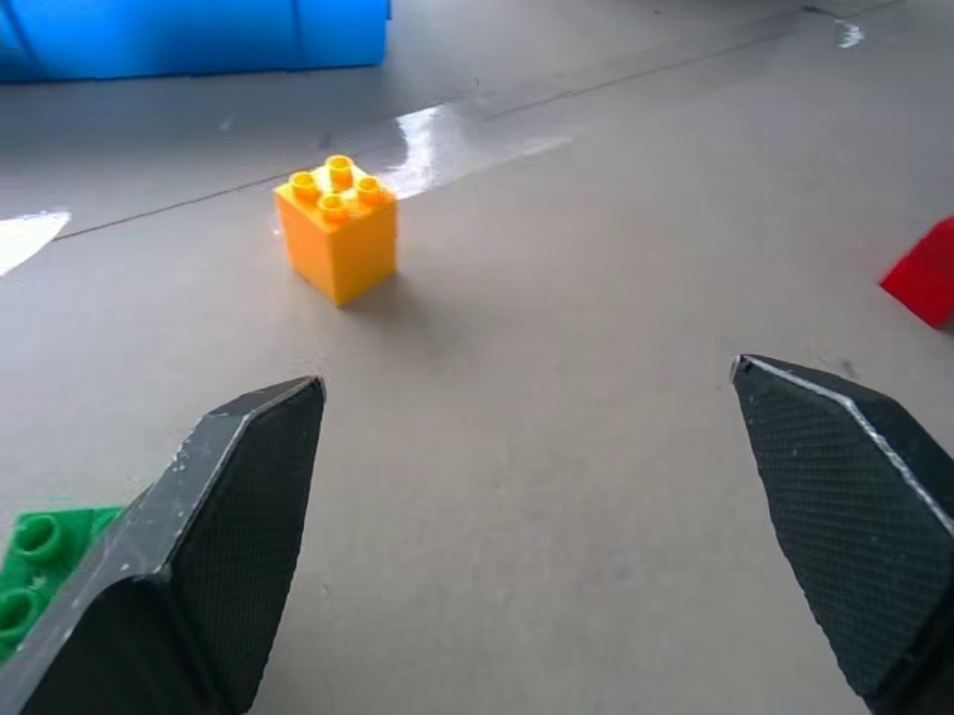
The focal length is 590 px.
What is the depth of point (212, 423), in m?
0.074
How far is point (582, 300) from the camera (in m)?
0.232
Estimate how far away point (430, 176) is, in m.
0.267
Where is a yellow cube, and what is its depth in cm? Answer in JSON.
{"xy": [336, 209], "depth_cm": 18.8}
